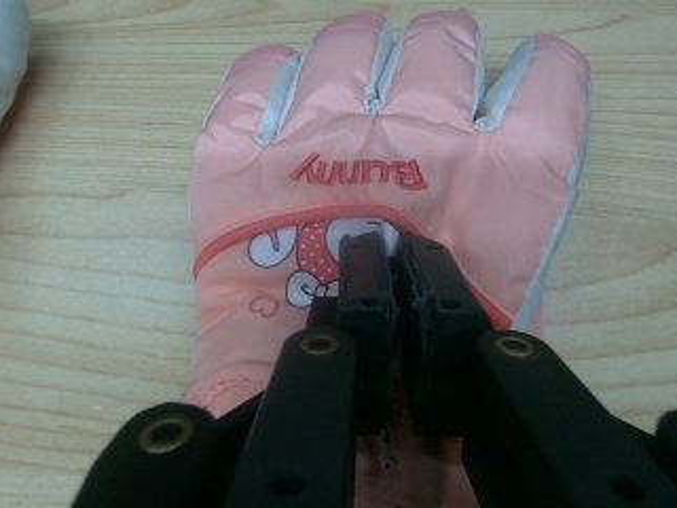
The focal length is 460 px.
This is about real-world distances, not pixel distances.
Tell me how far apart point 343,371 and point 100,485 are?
32 mm

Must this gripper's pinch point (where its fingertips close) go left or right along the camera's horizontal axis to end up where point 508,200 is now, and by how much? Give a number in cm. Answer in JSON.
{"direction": "right", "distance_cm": 3.2}

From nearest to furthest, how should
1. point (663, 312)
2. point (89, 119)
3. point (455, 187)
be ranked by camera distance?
point (455, 187)
point (663, 312)
point (89, 119)

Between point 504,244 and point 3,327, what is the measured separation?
0.144 m

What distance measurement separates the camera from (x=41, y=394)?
5.08 inches

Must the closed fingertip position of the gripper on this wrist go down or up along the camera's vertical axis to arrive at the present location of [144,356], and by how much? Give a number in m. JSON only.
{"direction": "down", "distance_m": 0.023}

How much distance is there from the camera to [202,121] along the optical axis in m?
0.167

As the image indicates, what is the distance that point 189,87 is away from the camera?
0.174 m

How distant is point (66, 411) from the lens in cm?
12.7

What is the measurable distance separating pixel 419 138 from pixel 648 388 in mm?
96

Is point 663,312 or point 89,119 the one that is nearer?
point 663,312

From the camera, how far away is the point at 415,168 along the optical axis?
11.5cm

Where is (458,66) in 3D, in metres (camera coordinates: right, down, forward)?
(0.034, -0.054, 0.131)

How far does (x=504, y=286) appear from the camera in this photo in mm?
109

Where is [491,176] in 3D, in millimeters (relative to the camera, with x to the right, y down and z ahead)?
(38, -19, 114)

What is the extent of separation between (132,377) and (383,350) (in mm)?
87

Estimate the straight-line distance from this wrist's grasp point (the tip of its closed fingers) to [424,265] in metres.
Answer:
0.024

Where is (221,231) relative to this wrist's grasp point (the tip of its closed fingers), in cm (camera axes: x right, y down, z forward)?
(-4.0, -1.2, 0.5)

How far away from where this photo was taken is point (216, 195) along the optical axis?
0.121 metres

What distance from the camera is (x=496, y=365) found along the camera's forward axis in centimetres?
6.6

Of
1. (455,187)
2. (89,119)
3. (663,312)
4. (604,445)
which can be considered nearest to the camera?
(604,445)

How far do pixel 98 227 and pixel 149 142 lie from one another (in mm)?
35

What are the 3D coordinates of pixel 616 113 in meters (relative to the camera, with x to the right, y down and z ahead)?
(0.103, -0.052, 0.167)

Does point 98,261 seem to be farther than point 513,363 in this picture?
Yes

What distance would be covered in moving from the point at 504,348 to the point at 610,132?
132mm

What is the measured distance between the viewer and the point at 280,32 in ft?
0.607

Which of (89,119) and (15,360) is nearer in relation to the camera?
(15,360)
